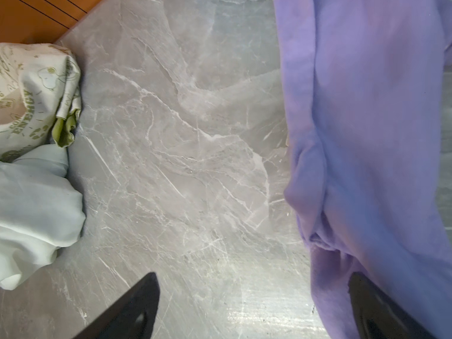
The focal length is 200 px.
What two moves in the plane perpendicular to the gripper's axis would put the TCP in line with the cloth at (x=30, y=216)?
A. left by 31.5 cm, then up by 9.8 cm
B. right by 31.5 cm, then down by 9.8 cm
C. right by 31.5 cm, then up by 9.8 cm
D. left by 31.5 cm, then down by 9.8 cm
D
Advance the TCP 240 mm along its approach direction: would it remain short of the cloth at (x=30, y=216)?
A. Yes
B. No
B
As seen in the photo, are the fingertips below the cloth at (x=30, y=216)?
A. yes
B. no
A
